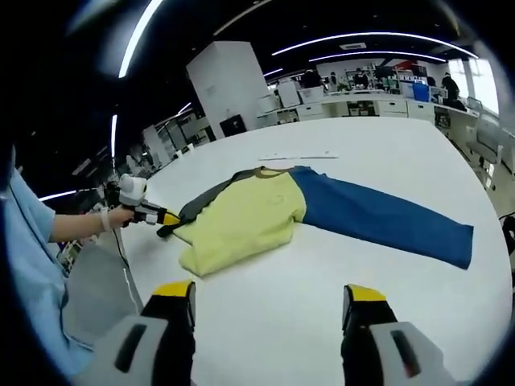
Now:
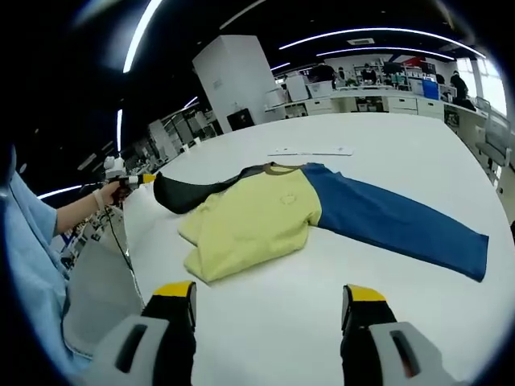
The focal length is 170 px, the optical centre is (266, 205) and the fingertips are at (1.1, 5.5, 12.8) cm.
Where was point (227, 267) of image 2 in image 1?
[219, 261]
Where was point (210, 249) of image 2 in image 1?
[204, 247]
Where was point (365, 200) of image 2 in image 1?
[350, 198]
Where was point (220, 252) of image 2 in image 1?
[212, 249]
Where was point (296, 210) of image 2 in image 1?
[283, 209]
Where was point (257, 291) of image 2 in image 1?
[248, 285]
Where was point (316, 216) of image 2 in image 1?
[301, 214]
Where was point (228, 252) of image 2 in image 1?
[220, 249]
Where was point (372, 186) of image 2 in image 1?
[357, 186]
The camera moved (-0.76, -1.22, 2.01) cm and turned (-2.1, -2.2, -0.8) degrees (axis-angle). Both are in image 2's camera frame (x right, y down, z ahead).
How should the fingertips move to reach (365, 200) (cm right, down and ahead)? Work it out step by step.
Match in image 1: (350, 198)
Lens distortion: too large to triangulate
Depth ≈ 25.5 cm
Right of the camera ≈ 16.9 cm
Down from the camera ≈ -0.9 cm
From the fingertips = (right, down, depth) - fingertips = (16.9, -0.9, 25.5) - (1.1, 5.5, 12.8) = (15.8, -6.4, 12.7) cm
Between the fingers? no
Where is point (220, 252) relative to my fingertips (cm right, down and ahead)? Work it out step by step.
Match in image 1: (212, 249)
Lens distortion: small
Without the rotation = (212, 249) rotated by (2.1, 2.2, 0.8) degrees = (219, 241)
Disparity in y = 241 - 252 = -11 px
Pixels from centre = 241 - 205 = 36 px
Depth = (focal length * move down - pixels from centre * move ahead) / disparity = (170 * (-1.22) - 36 * 2.01) / (-11) = (-207.4 - 72.36) / (-11) = -279.76 / (-11) = 25.4 cm
Right of the camera ≈ -7.3 cm
Down from the camera ≈ 7.4 cm
From the fingertips = (right, down, depth) - fingertips = (-7.3, 7.4, 25.4) - (1.1, 5.5, 12.8) = (-8.4, 1.9, 12.6) cm
Between the fingers? no
